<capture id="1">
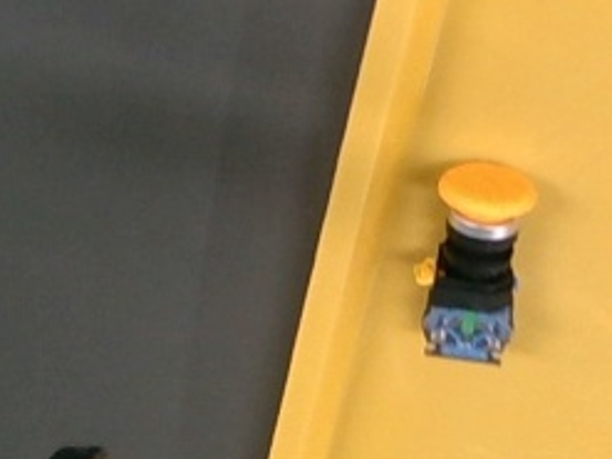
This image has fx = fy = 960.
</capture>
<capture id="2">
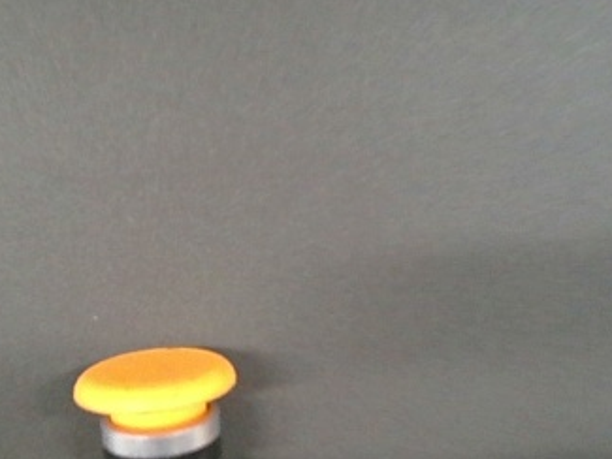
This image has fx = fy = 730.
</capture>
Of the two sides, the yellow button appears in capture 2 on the left.
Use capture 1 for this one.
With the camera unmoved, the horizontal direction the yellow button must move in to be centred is left.
